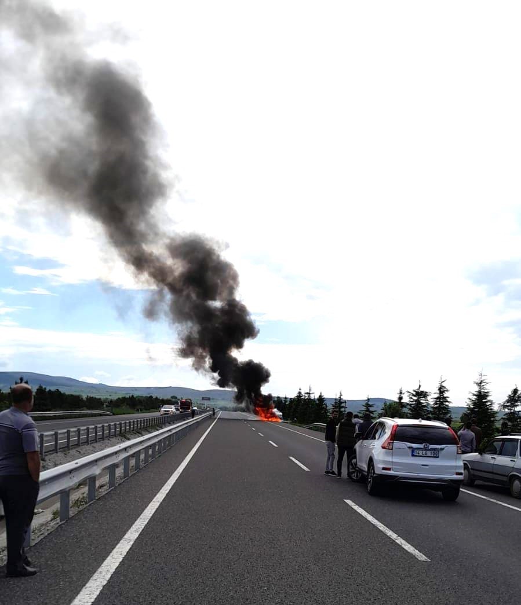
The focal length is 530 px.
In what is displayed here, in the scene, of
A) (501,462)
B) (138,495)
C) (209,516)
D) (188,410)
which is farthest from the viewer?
(188,410)

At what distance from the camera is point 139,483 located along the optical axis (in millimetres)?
10867

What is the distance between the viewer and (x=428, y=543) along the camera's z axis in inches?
261

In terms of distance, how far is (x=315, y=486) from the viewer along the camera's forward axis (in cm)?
1114

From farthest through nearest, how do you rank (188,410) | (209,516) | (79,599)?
(188,410), (209,516), (79,599)

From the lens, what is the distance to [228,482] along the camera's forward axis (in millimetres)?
11234

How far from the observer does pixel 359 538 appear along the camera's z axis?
676 centimetres

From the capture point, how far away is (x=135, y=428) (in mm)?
29391

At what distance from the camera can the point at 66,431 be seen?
1850 centimetres

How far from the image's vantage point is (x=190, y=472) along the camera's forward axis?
12.8 metres

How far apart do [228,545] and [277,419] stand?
6566 cm

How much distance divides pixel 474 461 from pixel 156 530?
30.2 ft

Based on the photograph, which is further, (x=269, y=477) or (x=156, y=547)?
(x=269, y=477)

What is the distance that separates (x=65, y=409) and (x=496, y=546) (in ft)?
220

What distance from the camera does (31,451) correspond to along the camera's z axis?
16.0 ft

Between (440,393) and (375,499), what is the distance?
64.0 metres

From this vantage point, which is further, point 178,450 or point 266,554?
point 178,450

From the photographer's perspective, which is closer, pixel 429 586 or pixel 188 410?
pixel 429 586

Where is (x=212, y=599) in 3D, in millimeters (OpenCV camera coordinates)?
(-400, 2504, 4465)

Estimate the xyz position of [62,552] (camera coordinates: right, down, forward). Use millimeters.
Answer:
(-2160, 2728, 5777)

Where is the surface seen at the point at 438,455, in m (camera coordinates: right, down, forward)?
(3.35, 2.88, 9.94)

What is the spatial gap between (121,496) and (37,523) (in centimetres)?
175

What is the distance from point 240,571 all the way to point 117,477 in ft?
24.5
